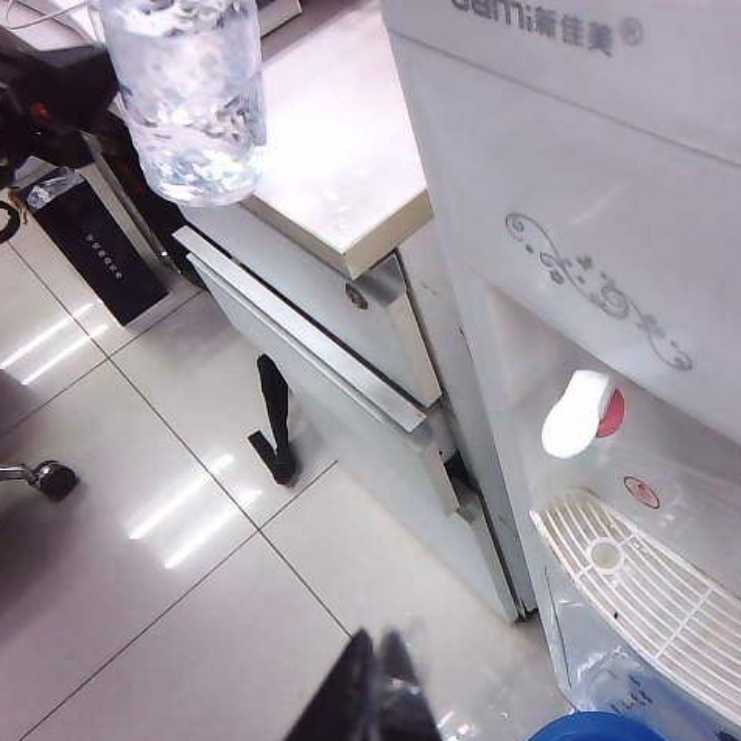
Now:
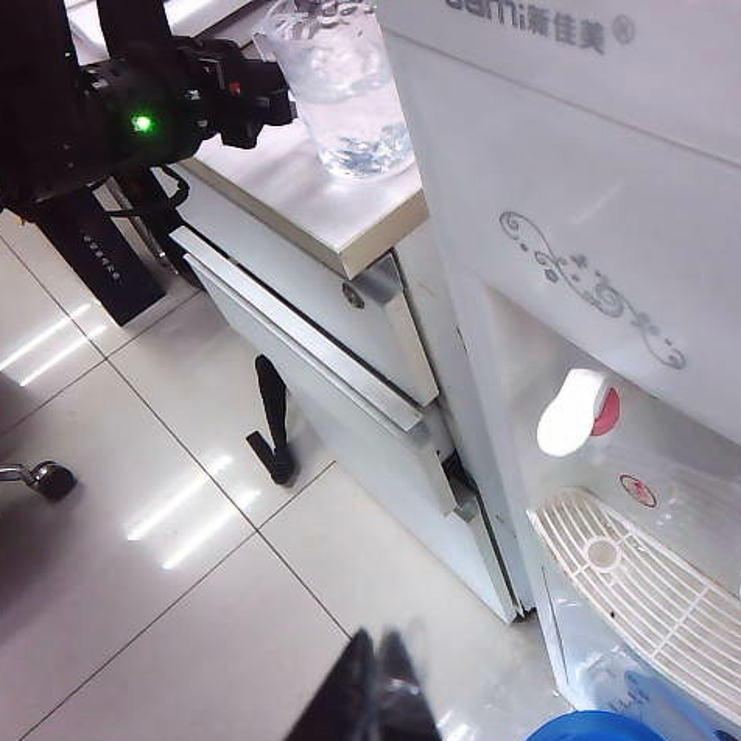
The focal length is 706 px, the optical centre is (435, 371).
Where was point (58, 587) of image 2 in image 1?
[59, 586]
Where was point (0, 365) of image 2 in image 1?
[2, 364]
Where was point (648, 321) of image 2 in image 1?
[654, 323]
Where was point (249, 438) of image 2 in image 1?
[251, 437]
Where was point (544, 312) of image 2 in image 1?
[548, 313]
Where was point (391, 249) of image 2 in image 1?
[395, 250]
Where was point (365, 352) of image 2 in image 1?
[367, 352]
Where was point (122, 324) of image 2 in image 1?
[124, 323]
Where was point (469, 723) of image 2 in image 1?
[470, 723]
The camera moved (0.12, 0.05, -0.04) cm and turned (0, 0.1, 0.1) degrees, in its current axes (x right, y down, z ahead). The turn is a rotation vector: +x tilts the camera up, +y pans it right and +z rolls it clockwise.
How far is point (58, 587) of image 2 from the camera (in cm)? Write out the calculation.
Match in image 1: (59, 586)
Lens distortion: small
Corrected for the turn = (59, 586) rotated by (0, -0.1, -0.1) degrees = (58, 587)
Disparity in x = 58 - 58 = 0 px, too small to triangulate
Depth by eye ≈ 134.2 cm
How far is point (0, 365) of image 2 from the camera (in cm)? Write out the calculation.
Match in image 1: (2, 364)
Lens distortion: small
Corrected for the turn = (2, 364) rotated by (0, -0.1, -0.1) degrees = (0, 365)
Disparity in x = 0 - 0 = 0 px, too small to triangulate
Depth by eye ≈ 177.1 cm
